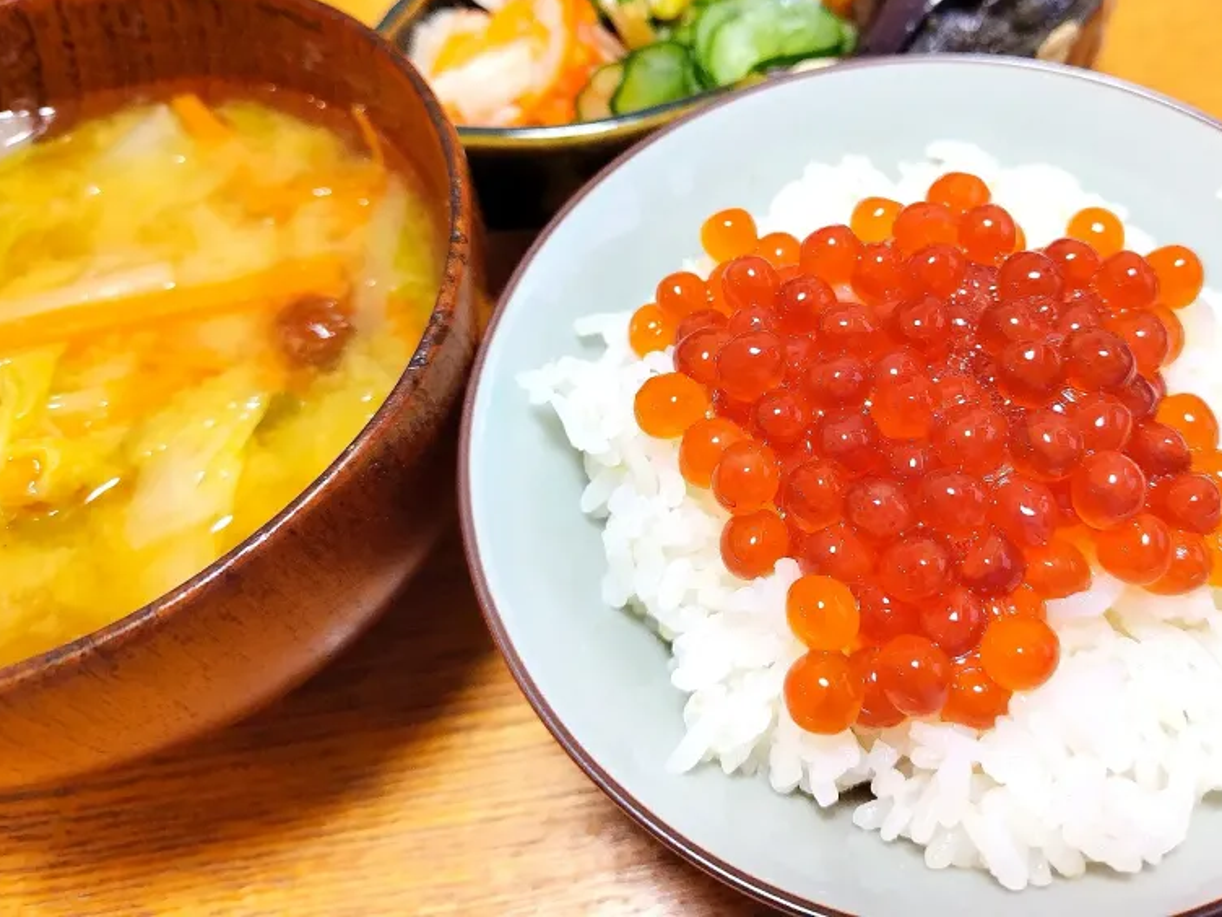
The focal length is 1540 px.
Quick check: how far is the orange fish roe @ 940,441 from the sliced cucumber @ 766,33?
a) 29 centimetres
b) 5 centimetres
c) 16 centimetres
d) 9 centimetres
d
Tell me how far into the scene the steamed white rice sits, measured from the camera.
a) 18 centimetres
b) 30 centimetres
a
